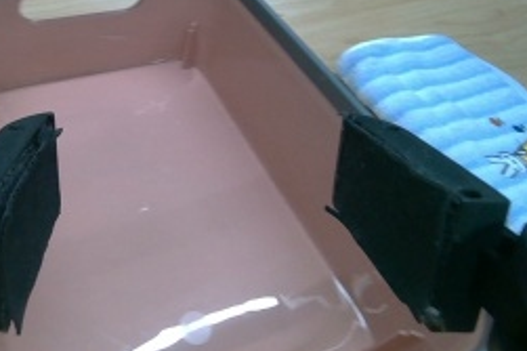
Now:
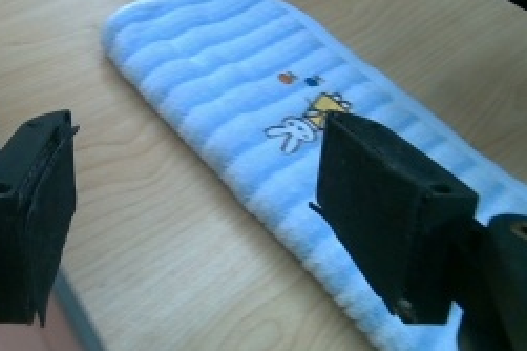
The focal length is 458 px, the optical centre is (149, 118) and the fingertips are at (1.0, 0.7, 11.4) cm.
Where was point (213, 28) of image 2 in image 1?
[430, 72]
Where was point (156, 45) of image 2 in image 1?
[388, 77]
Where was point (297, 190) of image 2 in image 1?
[522, 204]
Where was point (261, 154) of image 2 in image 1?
[487, 173]
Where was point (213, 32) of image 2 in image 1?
[431, 75]
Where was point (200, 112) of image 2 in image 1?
[432, 133]
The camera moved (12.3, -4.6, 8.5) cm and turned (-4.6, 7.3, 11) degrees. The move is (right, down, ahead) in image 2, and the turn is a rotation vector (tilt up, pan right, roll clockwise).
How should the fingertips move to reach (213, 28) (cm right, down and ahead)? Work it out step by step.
Match in image 1: (430, 72)
Lens distortion: small
Without the rotation = (430, 72) rotated by (4.6, -7.3, -11) degrees = (343, -6)
Disparity in x = 343 − 213 = 130 px
Pixels from centre = 343 − 149 = 194 px
Depth = (focal length × move right − pixels from centre × move ahead) / disparity = (458 × 12.3 − 194 × 8.5) / 130 = (5633.4 − 1649) / 130 = 3984.4 / 130 = 30.6 cm
Right of the camera = (x − centre x) × depth / focal length = (213 − 149) × 30.6 / 458 = 4.3 cm
Down from the camera = (y − centre y) × depth / focal length = (28 − 118) × 30.6 / 458 = -6.0 cm
From the fingertips = (right, down, depth) − fingertips = (4.3, -6.0, 30.6) − (1.0, 0.7, 11.4) = (3.3, -6.7, 19.2) cm
Would closing now pinch that exact spot? no
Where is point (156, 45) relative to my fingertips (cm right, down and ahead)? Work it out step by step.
Match in image 1: (388, 77)
Lens distortion: small
Without the rotation = (388, 77) rotated by (4.6, -7.3, -11) degrees = (306, 5)
Disparity in x = 306 − 156 = 150 px
Pixels from centre = 306 − 149 = 157 px
Depth = (focal length × move right − pixels from centre × move ahead) / disparity = (458 × 12.3 − 157 × 8.5) / 150 = (5633.4 − 1334.5) / 150 = 4298.9 / 150 = 28.7 cm
Right of the camera = (x − centre x) × depth / focal length = (156 − 149) × 28.7 / 458 = 0.4 cm
Down from the camera = (y − centre y) × depth / focal length = (45 − 118) × 28.7 / 458 = -4.6 cm
From the fingertips = (right, down, depth) − fingertips = (0.4, -4.6, 28.7) − (1.0, 0.7, 11.4) = (-0.6, -5.3, 17.3) cm
Would closing now pinch that exact spot? no
